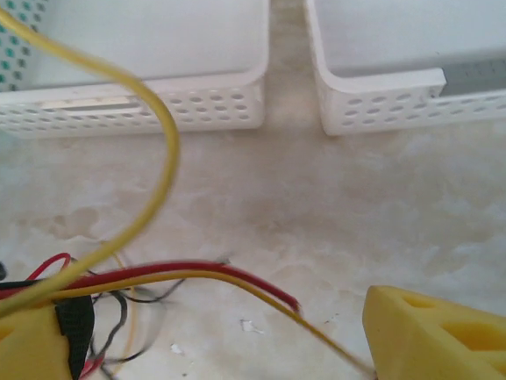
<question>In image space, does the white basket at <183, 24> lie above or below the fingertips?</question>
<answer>above</answer>
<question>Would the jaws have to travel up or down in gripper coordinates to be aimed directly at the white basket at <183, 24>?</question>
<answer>up</answer>
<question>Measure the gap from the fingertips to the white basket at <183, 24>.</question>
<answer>12 in</answer>
